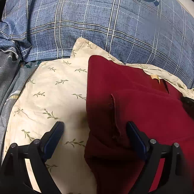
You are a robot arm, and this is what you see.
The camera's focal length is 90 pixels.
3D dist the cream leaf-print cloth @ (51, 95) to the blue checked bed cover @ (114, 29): 239 millimeters
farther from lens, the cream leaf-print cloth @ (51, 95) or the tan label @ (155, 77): the tan label
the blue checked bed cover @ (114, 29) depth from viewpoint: 210 millimeters
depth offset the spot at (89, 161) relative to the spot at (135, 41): -125 millimeters
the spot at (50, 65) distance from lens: 219 millimeters
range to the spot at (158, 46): 226 millimeters
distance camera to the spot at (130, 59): 272 millimeters
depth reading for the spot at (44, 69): 204 millimeters
